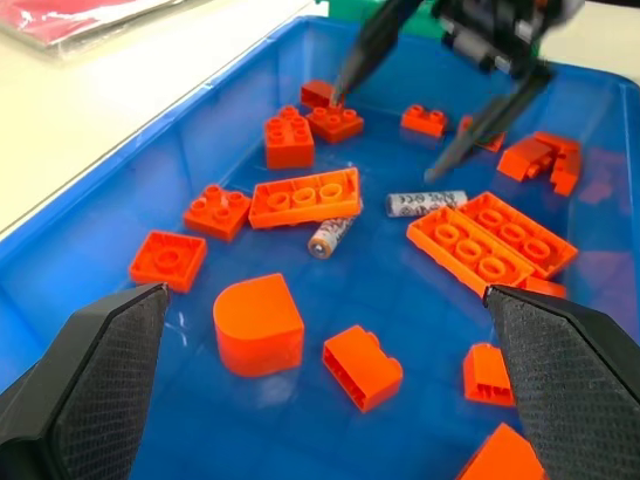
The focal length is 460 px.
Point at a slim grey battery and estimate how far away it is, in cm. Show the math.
Position in the image: (411, 204)
Opposite edges: (386, 205), (464, 202)
Size in pixels = sqrt((464 - 386)**2 + (205 - 202)**2) = 78 px
Real size ~ 4.3 cm
Distance = focal length * real size / size in pixels = 460 * 4.3 / 78 = 25.4 cm
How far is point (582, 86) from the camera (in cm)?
27.9
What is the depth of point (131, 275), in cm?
22.0
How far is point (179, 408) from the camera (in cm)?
18.7
